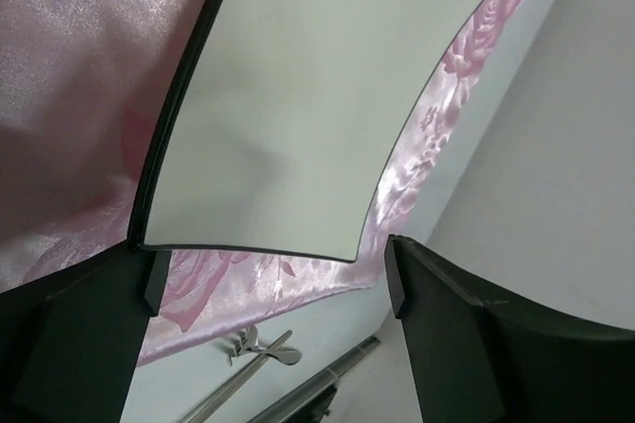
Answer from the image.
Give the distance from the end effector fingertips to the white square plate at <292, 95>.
3.0 inches

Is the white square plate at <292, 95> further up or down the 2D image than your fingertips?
up

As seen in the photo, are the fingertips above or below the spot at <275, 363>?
above

